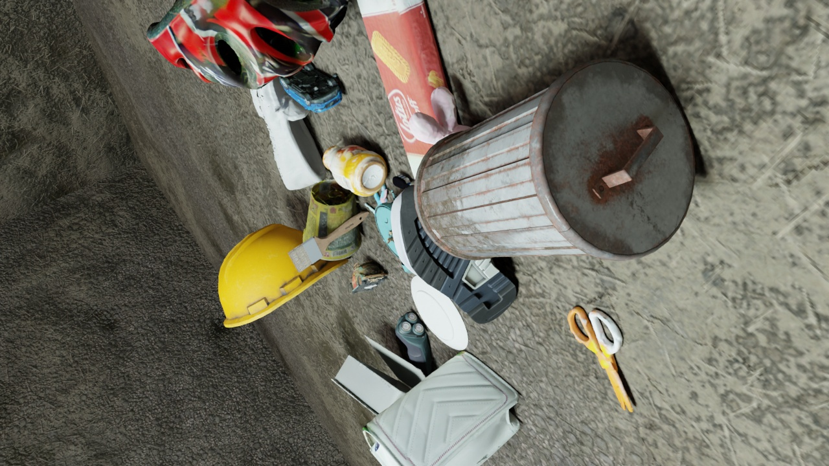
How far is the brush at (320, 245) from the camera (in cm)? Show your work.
Edge pixels: (292, 262), (369, 213)
Actual span parallel to the image plane ≈ 14.2 cm
Apparent span = √((369 − 292)² + (262 − 213)²) = 91 px
Focal length ≈ 590 px
Depth = focal length × actual span ÷ apparent span = 590 × 14.2 ÷ 91 = 92.1 cm
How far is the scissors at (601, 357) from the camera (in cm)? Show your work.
Edge pixels: (569, 311), (633, 410)
Actual span parallel to the image plane ≈ 12.1 cm
Apparent span = √((633 − 569)² + (410 − 311)²) = 118 px
Depth = focal length × actual span ÷ apparent span = 590 × 12.1 ÷ 118 = 60.5 cm
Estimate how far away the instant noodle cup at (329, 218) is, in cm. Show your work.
Edge pixels: (331, 180), (331, 260)
Actual span parallel to the image plane ≈ 13.2 cm
Apparent span = 260 − 180 = 80 px
Depth = focal length × actual span ÷ apparent span = 590 × 13.2 ÷ 80 = 97.3 cm
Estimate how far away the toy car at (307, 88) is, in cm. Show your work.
Edge pixels: (293, 99), (337, 77)
Actual span parallel to the image plane ≈ 6.9 cm
Apparent span = √((337 − 293)² + (99 − 77)²) = 49 px
Depth = focal length × actual span ÷ apparent span = 590 × 6.9 ÷ 49 = 83.1 cm
